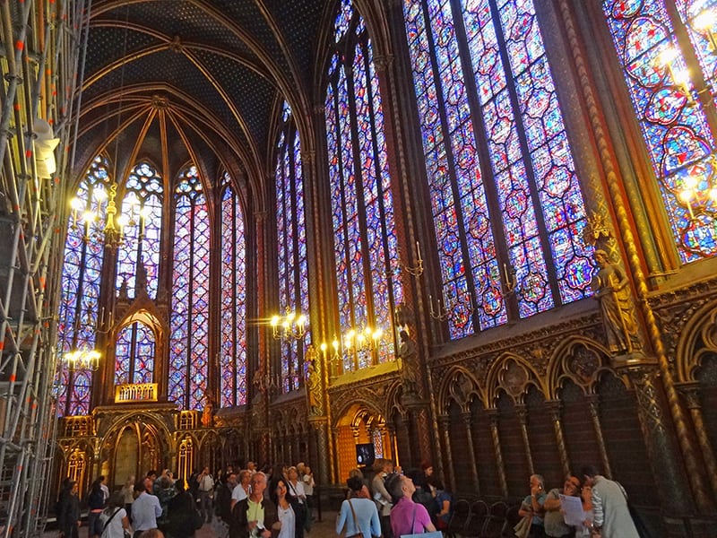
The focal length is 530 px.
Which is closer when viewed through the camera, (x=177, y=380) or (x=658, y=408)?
(x=658, y=408)

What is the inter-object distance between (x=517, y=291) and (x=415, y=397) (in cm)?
324

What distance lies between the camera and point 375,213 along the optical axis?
14641 mm

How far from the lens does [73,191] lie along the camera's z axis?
2191cm

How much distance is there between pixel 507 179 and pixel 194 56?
15.5m

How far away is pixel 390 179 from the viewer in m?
13.3

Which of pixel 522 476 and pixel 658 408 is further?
pixel 522 476

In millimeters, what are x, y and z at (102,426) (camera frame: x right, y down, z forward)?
(-9286, 5708, 19141)

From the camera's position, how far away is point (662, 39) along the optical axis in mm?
8109

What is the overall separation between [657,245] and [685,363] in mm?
1734

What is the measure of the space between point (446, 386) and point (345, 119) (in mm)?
9813

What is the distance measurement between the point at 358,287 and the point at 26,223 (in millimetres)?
10273

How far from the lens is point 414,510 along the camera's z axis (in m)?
4.37

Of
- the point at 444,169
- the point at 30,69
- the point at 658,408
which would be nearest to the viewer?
the point at 30,69

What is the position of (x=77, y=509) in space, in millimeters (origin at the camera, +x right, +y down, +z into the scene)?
(-5057, 4331, 9492)

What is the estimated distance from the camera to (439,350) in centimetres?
1145

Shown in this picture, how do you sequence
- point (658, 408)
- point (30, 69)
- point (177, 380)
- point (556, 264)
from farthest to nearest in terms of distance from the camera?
point (177, 380), point (556, 264), point (658, 408), point (30, 69)

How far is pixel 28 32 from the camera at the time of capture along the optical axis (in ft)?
18.5

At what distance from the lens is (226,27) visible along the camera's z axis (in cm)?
1909

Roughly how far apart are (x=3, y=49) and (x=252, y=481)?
13.8 ft

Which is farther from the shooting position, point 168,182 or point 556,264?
point 168,182

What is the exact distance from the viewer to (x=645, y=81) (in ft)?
27.1

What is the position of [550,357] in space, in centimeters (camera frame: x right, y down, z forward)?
(318, 146, 871)
